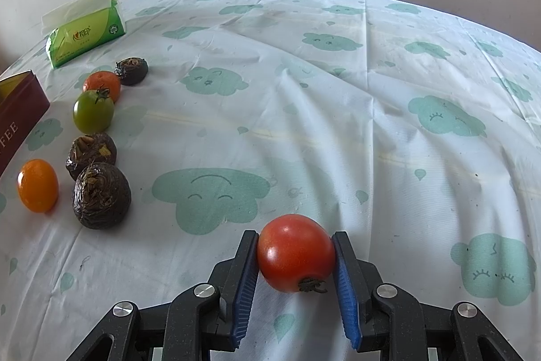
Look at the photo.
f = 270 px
Query: In the real world, how wide is the small red tomato @ column 296, row 251, in centimetres?
Result: 3.1 centimetres
Query: From the camera's point of view, is the dark brown fruit @ column 103, row 195 or the small red tomato @ column 296, row 251 farther away?
Result: The dark brown fruit
Query: Looking at this photo, is the orange @ column 105, row 80 or the green tomato @ column 93, row 110 farther from where the picture was taken?
Result: The orange
